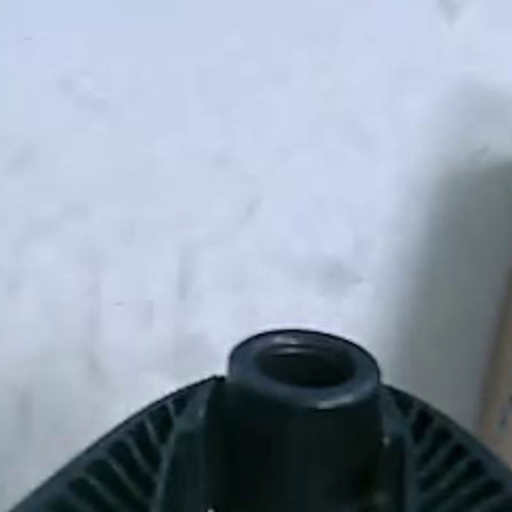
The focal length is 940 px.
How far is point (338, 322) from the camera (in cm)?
23.4
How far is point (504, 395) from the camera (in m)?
0.205
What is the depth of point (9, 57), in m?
0.271
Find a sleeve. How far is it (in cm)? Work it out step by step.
Position in the image: (292, 487)
Edges: (214, 481), (381, 489)
Apparent span = √((381 - 214)² + (489 - 481)²) = 167 px
Actual span ≈ 2.3 cm
Distance from the camera = focal length × actual span / apparent span = 940 × 2.3 / 167 = 12.9 cm
